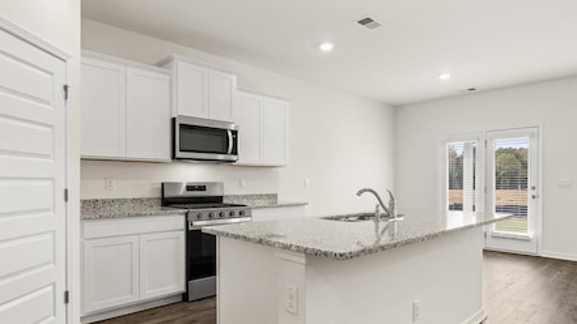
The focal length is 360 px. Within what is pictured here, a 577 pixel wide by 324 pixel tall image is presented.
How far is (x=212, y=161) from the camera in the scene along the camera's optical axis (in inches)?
157

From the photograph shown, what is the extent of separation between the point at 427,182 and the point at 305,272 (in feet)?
19.4

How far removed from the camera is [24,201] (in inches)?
88.7

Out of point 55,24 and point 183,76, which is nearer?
point 55,24

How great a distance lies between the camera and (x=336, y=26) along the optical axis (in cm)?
367

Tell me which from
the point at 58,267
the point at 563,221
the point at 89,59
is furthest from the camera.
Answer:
the point at 563,221

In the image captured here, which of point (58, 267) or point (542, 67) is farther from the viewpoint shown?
point (542, 67)

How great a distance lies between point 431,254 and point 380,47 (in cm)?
269

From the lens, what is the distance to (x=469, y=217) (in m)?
2.65

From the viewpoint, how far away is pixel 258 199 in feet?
15.9

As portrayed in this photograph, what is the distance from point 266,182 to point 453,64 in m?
2.91

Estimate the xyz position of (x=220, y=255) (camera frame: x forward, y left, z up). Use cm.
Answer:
(212, 40, -56)

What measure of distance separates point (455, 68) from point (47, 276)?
199 inches

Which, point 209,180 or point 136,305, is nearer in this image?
point 136,305

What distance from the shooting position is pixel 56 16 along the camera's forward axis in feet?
8.59

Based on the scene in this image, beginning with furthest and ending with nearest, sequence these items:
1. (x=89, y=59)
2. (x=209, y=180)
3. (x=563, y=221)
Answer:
1. (x=563, y=221)
2. (x=209, y=180)
3. (x=89, y=59)

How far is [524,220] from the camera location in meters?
5.63

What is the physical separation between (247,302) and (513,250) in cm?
544

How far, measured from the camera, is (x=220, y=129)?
399 cm

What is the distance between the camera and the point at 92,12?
11.2 ft

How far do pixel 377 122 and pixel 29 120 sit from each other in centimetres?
575

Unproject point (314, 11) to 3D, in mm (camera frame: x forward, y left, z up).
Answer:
(3328, -239, 1339)

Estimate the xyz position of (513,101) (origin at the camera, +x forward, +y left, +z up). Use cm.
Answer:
(582, -362, 96)
